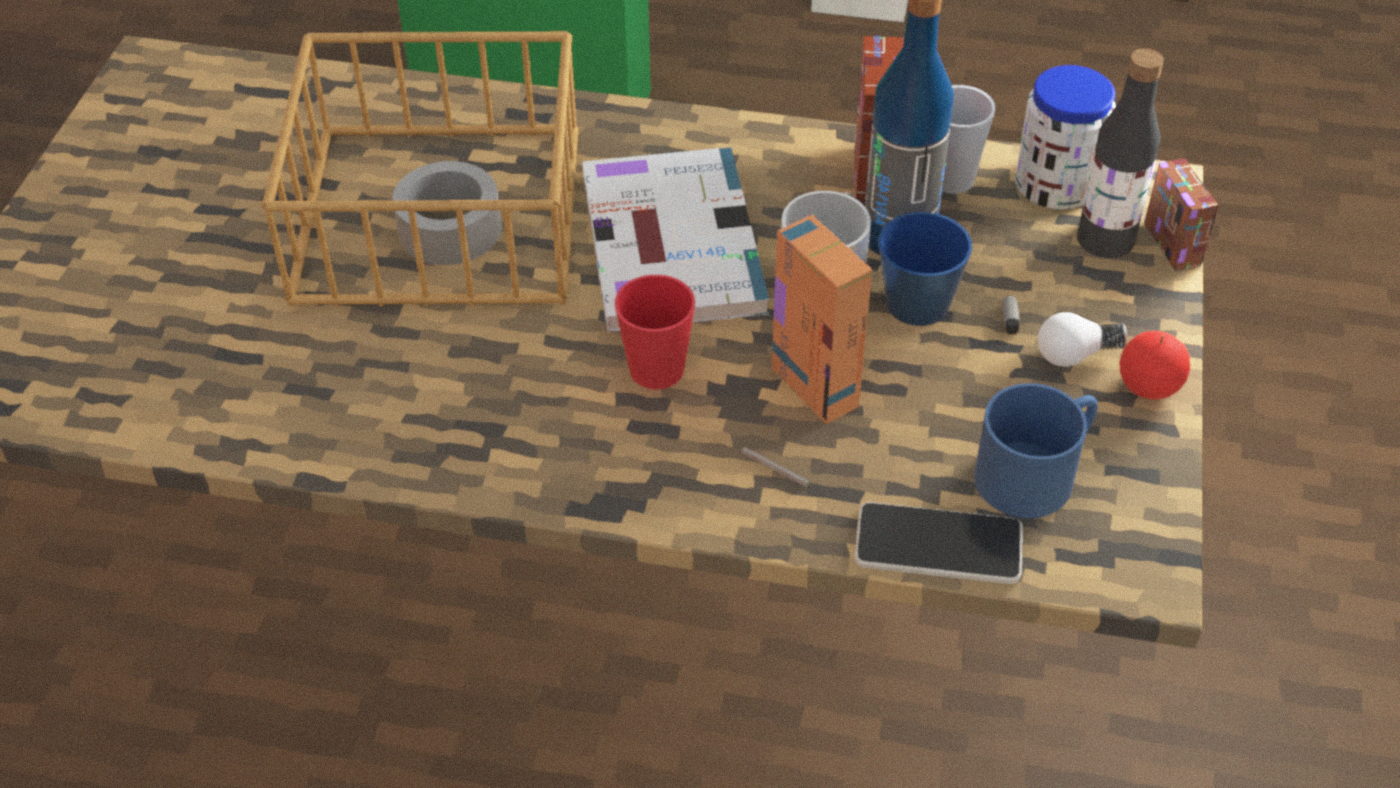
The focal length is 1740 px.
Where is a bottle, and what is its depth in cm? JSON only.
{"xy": [910, 126], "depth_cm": 166.3}
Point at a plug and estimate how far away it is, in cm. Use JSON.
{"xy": [1011, 315], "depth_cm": 171.5}
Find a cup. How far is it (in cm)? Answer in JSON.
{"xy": [966, 137], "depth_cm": 179.4}
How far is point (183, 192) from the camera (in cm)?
186.6
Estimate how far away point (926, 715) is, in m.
2.341
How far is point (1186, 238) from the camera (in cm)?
174.6
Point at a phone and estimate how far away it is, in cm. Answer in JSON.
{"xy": [939, 543], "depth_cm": 153.5}
